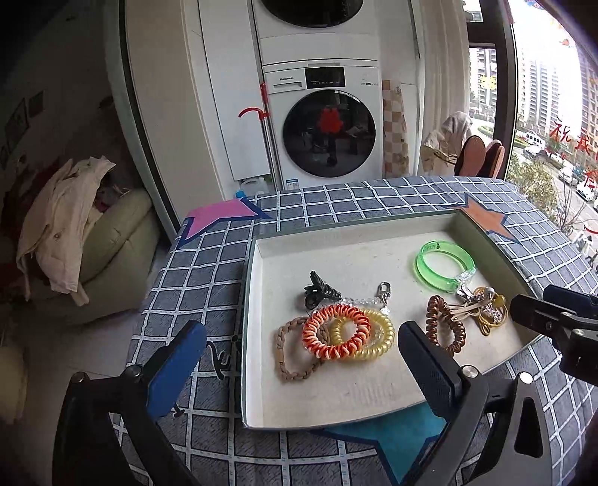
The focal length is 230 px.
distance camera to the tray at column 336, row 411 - 14.7 centimeters
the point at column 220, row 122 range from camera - 99.1 centimeters
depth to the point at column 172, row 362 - 7.3 centimeters
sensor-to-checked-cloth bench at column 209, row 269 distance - 29.3 centimeters
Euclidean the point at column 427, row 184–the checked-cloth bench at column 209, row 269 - 42.7 centimeters
